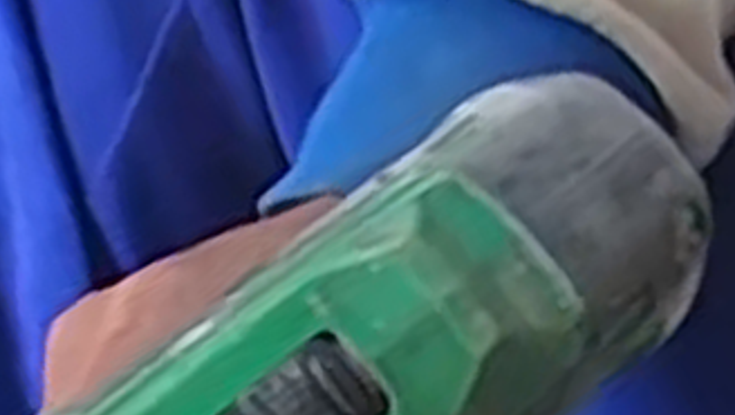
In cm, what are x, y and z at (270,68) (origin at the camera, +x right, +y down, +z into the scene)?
(-2.6, -3.6, 45.4)

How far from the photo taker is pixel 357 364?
0.235 meters

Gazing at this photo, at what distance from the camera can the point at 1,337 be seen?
478mm

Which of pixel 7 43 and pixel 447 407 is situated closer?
pixel 447 407

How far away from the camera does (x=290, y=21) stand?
1.486 feet

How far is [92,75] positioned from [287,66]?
0.053 meters

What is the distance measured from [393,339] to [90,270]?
0.793ft

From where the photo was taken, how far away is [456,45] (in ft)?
1.176

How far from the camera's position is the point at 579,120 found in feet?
0.843

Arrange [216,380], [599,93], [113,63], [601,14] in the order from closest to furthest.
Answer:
[216,380] < [599,93] < [601,14] < [113,63]

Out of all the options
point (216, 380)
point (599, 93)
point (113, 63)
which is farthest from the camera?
point (113, 63)

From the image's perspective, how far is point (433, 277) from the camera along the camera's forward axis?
0.773 feet

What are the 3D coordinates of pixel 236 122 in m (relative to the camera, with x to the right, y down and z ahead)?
(-0.035, -0.022, 0.457)

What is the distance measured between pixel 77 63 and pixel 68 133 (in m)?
0.019

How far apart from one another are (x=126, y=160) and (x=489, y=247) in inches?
9.12

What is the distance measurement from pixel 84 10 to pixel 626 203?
0.240 metres

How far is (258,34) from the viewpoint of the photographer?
45.3 cm

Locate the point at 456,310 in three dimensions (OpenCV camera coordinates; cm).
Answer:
(1.2, 1.4, 23.5)

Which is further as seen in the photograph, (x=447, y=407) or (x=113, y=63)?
(x=113, y=63)

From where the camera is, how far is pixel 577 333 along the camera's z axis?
24.7 centimetres

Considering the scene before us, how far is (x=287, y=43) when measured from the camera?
1.489ft

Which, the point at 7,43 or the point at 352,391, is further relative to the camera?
the point at 7,43
